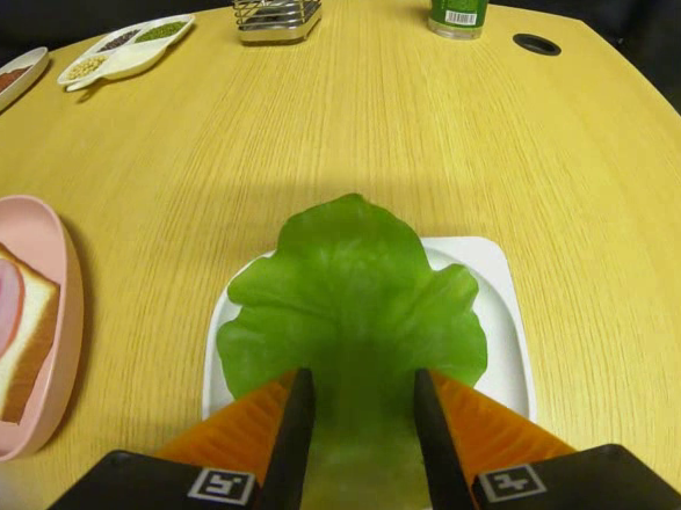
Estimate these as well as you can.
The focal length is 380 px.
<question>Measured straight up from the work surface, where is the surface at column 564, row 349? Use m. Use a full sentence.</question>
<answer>Measured up from the work surface, the surface at column 564, row 349 is at 0.000 m.</answer>
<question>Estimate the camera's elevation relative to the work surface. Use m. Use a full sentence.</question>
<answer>The camera is 0.163 m above the work surface.</answer>
